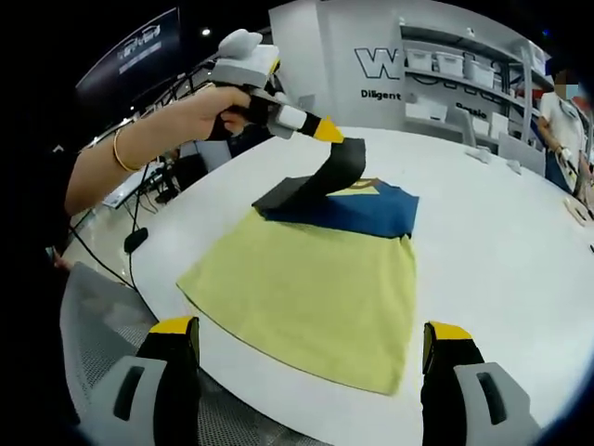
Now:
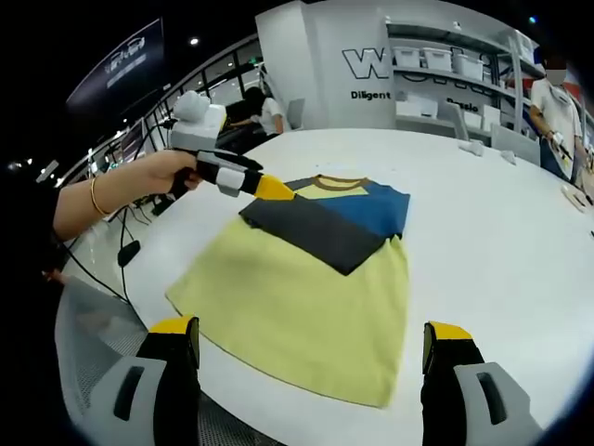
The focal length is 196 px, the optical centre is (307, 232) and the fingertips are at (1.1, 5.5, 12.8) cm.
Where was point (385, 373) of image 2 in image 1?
[393, 363]
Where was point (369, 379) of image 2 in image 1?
[378, 368]
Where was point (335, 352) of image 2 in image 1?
[346, 341]
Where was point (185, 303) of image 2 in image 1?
[197, 292]
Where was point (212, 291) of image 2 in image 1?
[225, 280]
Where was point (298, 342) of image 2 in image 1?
[310, 330]
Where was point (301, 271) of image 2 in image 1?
[314, 263]
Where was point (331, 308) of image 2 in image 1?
[343, 299]
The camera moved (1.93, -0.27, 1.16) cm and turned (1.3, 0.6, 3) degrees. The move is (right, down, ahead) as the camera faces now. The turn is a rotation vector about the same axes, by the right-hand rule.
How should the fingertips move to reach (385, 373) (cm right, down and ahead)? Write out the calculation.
In image 1: (393, 363)
Lens distortion: too large to triangulate
Estimated depth ≈ 14.9 cm
Right of the camera ≈ 7.8 cm
Down from the camera ≈ 14.3 cm
From the fingertips = (right, down, depth) − fingertips = (7.8, 14.3, 14.9) − (1.1, 5.5, 12.8) = (6.7, 8.8, 2.1) cm
Would closing now pinch that exact spot? no
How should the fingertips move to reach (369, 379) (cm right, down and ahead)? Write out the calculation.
In image 1: (378, 368)
Lens distortion: too large to triangulate
Estimated depth ≈ 14.8 cm
Right of the camera ≈ 6.2 cm
Down from the camera ≈ 14.7 cm
From the fingertips = (right, down, depth) − fingertips = (6.2, 14.7, 14.8) − (1.1, 5.5, 12.8) = (5.1, 9.2, 2.0) cm
Would closing now pinch that exact spot? no
